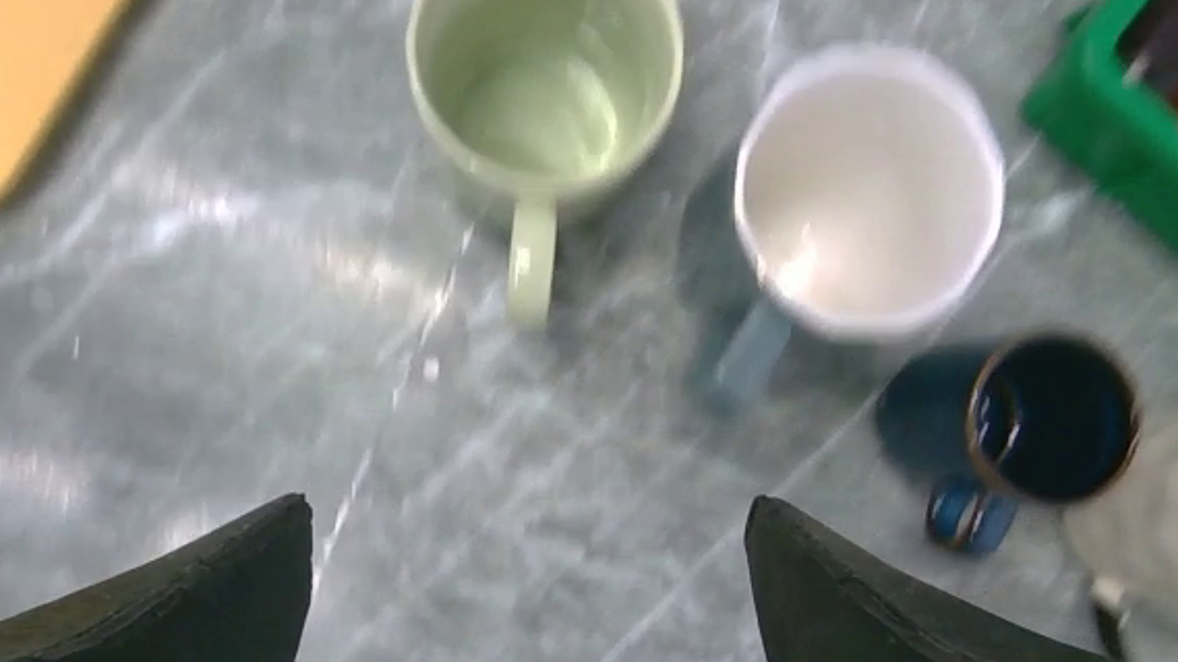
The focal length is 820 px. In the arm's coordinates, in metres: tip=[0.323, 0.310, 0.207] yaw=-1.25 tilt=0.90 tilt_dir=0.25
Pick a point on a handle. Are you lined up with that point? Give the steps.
Handle: pixel (535, 218)
Spot straight below the gripper: (513, 468)
Error right in the image ≈ 0.006 m
Error up in the image ≈ 0.084 m
Image right, in the arm's axes = (cos(yaw), sin(yaw)) = (cos(-1.25), sin(-1.25)) = (0.315, -0.949)
Image up, in the arm's axes = (-sin(yaw), cos(yaw)) = (0.949, 0.315)
Move = error right × image right + error up × image up = 0.006 × (0.315, -0.949) + 0.084 × (0.949, 0.315) = (0.082, 0.021) m
New position = tip + move = (0.323, 0.310) + (0.082, 0.021) = (0.405, 0.331) m
Length of the move = √(0.082² + 0.021²) = 0.085 m
Lined up (within 0.02 m)? 0.085 ≥ 0.02, so no
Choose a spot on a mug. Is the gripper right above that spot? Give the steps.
Mug: pixel (545, 42)
Spot straight below the gripper: (513, 468)
Error right in the image ≈ 0.012 m
Error up in the image ≈ 0.164 m
Image right, in the arm's axes = (cos(yaw), sin(yaw)) = (cos(-1.25), sin(-1.25)) = (0.315, -0.949)
Image up, in the arm's axes = (-sin(yaw), cos(yaw)) = (0.949, 0.315)
Move = error right × image right + error up × image up = 0.012 × (0.315, -0.949) + 0.164 × (0.949, 0.315) = (0.159, 0.040) m
New position = tip + move = (0.323, 0.310) + (0.159, 0.040) = (0.482, 0.350) m
Length of the move = √(0.159² + 0.040²) = 0.164 m
Lined up (within 0.02 m)? 0.164 ≥ 0.02, so no
